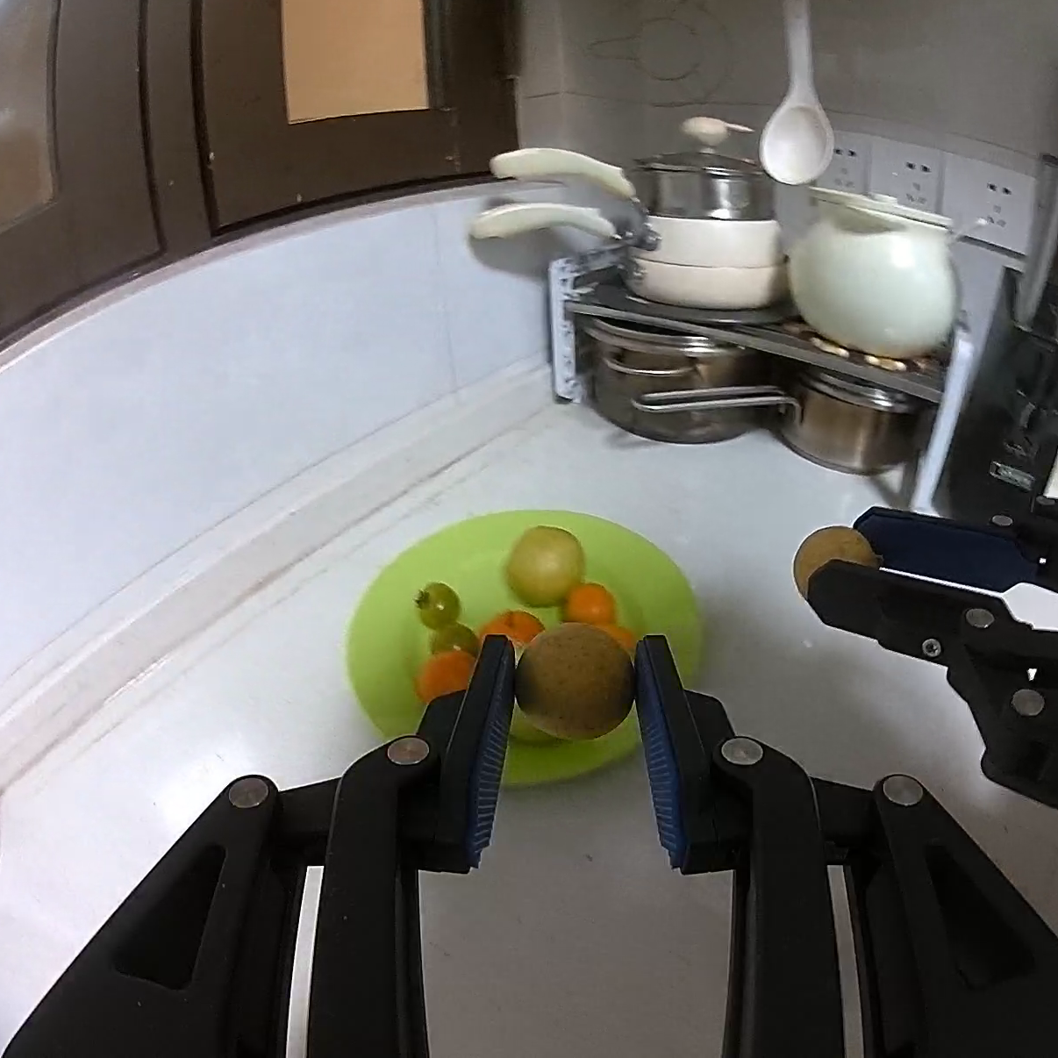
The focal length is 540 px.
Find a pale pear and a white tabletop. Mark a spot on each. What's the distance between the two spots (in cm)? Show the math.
Pale pear: at (547, 565), depth ≈ 33.1 cm
White tabletop: at (755, 532), depth ≈ 41.3 cm
Offset in the image plane ≈ 16.1 cm
Depth offset = 41.3 - 33.1 = 8.2 cm
Total distance = sqrt(offset in the image plane^2 + depth offset^2) = sqrt(16.1^2 + 8.2^2) = 18.1 cm
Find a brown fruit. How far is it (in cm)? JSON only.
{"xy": [574, 680], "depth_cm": 10.9}
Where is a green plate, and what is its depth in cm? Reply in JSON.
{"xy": [673, 610], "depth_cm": 33.0}
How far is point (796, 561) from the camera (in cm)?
14.0
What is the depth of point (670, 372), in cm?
44.2
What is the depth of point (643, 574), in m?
0.359
